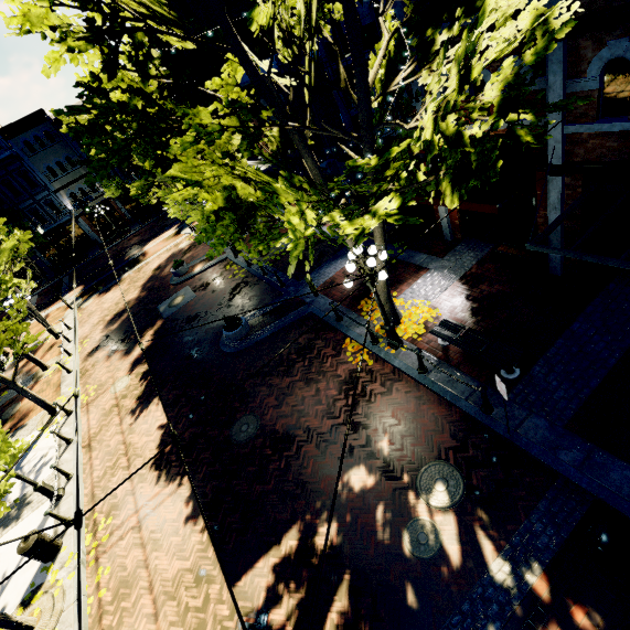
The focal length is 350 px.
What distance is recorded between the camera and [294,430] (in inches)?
403

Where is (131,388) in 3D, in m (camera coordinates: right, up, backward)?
(-7.84, -3.18, -15.49)

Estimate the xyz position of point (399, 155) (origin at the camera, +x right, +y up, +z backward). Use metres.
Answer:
(1.95, 3.64, -7.97)

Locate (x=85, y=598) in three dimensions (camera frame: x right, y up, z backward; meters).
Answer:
(-5.74, -7.12, -9.10)

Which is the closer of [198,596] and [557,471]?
[557,471]

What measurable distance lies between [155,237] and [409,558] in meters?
32.6

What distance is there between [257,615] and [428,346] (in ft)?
24.6

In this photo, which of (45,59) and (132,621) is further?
(132,621)

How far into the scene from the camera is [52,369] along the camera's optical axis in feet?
65.7

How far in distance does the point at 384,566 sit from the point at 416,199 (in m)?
9.64

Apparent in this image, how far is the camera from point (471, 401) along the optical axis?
8474 millimetres

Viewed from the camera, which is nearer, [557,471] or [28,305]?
[557,471]

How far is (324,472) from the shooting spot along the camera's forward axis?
8.89 meters

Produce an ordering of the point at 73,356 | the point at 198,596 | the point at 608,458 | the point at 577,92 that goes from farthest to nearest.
the point at 73,356
the point at 198,596
the point at 577,92
the point at 608,458

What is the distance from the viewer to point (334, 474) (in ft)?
28.7

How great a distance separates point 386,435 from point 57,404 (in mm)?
14233

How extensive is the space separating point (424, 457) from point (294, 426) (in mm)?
3862

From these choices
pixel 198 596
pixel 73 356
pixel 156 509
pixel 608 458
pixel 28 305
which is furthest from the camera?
pixel 28 305

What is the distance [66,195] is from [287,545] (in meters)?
41.9

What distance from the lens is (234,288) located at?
18.5 metres

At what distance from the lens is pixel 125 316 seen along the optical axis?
21.8 metres

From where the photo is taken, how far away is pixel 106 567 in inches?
376

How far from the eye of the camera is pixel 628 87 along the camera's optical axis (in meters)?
6.65
